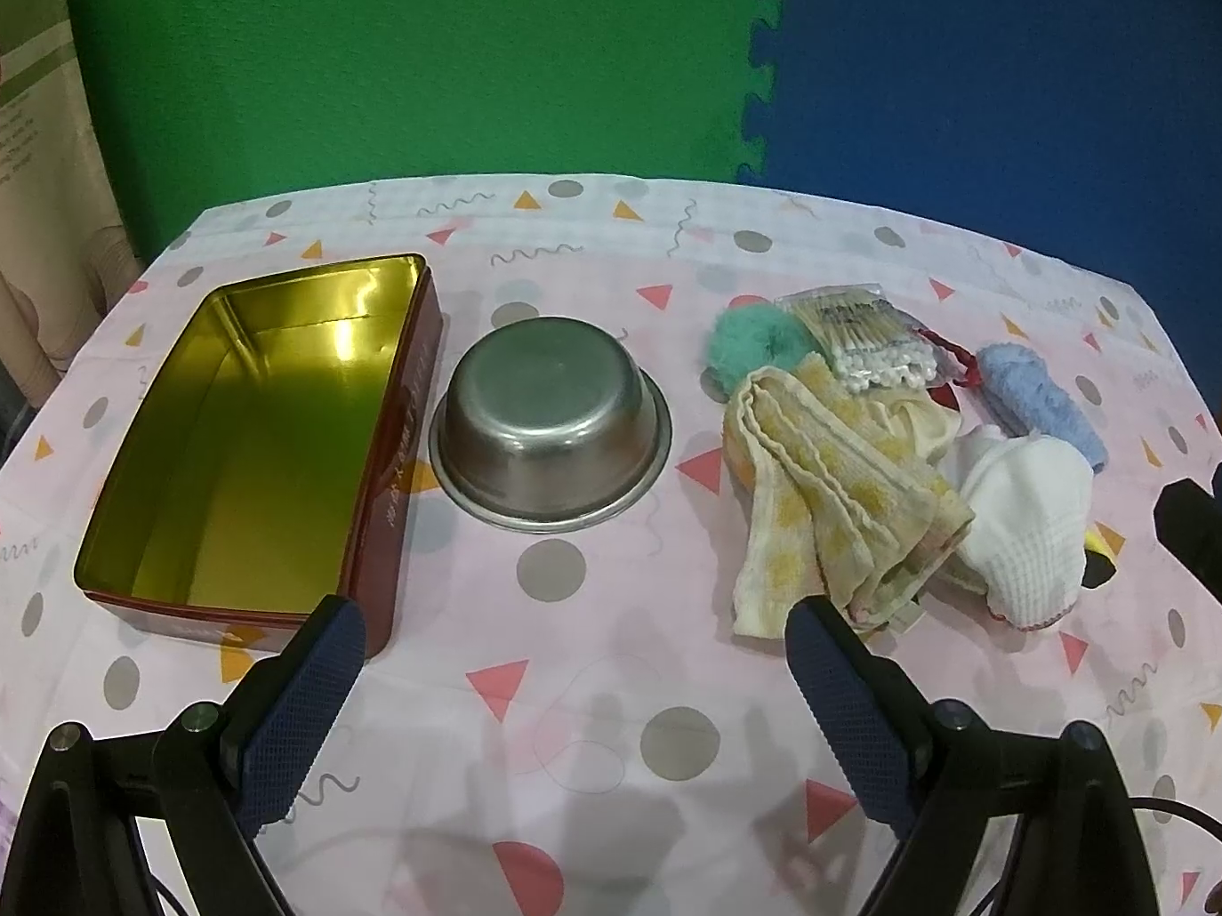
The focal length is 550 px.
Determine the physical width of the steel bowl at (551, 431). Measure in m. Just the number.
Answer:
0.112
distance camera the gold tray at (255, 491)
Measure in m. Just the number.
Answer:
0.276
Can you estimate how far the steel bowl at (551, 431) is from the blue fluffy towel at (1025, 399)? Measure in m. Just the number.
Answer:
0.294
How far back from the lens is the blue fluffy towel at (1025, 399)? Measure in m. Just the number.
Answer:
0.258
